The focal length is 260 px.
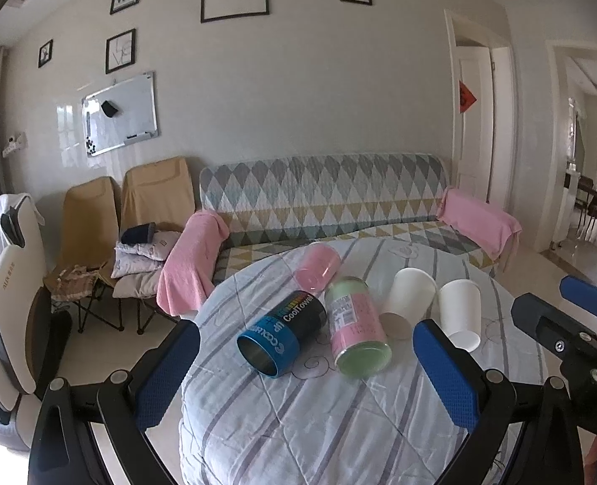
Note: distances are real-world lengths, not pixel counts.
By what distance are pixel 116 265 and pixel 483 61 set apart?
3.502 metres

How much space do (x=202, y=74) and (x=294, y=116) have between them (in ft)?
2.078

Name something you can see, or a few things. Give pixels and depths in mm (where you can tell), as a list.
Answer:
- doorway [473, 117]: 2005 mm
- table [310, 432]: 210 mm
- small pink cup [317, 264]: 434 mm
- patterned sofa [322, 197]: 1433 mm
- white massage chair [12, 289]

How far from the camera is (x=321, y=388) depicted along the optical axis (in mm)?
262

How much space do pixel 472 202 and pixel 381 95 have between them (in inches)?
35.05

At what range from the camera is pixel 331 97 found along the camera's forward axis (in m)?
1.412

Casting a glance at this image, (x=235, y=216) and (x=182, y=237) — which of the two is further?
(x=235, y=216)

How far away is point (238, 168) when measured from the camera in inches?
55.57

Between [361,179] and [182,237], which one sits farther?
[361,179]

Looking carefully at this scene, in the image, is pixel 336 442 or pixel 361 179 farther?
pixel 361 179

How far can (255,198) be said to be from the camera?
138.0cm

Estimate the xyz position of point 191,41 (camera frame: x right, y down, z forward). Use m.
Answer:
(-0.656, -1.221, 1.114)

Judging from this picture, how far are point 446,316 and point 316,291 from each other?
21.8cm

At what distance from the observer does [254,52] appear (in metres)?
1.224

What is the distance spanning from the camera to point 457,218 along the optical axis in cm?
138.9

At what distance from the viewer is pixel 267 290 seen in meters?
0.445

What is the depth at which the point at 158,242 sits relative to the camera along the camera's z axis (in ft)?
3.993

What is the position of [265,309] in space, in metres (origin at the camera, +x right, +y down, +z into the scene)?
(-0.052, 0.106, 0.397)
